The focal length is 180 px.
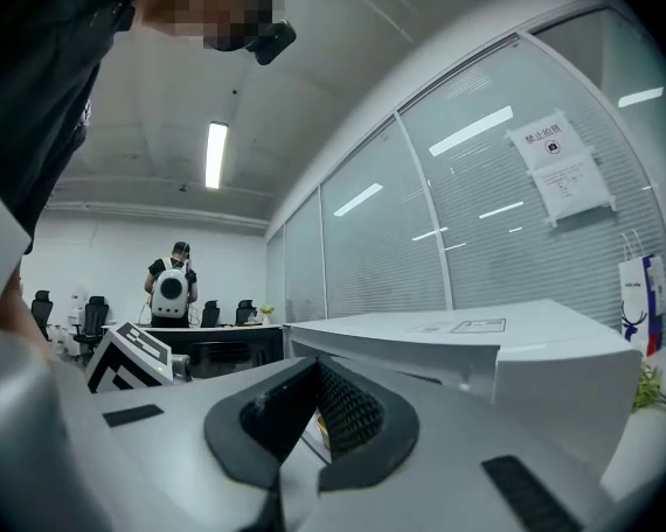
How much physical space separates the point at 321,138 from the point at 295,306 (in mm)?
2107

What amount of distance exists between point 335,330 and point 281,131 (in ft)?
9.750

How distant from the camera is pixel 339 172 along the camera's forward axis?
62.28 inches

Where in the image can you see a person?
(181,251)

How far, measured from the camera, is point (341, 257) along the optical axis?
1.468 m

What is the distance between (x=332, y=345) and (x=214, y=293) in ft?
10.925

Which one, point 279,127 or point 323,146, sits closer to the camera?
point 323,146

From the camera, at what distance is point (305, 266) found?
6.426 ft

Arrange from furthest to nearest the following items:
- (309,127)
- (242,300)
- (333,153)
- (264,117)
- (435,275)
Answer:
(242,300), (309,127), (264,117), (333,153), (435,275)

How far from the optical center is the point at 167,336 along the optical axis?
21.1 cm

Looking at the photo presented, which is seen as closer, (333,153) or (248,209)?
(333,153)

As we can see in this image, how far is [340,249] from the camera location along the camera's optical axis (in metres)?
1.485

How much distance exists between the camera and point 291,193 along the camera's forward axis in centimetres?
249.4

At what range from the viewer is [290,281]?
2.281 meters

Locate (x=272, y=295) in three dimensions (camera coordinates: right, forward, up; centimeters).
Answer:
(-100.6, 283.6, -50.2)

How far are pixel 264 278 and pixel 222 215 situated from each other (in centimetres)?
144.3

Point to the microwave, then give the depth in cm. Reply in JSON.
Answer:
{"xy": [470, 344], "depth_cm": 9.7}

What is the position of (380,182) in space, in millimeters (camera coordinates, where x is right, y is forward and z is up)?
(340, 1178, 590)

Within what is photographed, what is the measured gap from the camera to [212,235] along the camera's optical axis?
2.962m
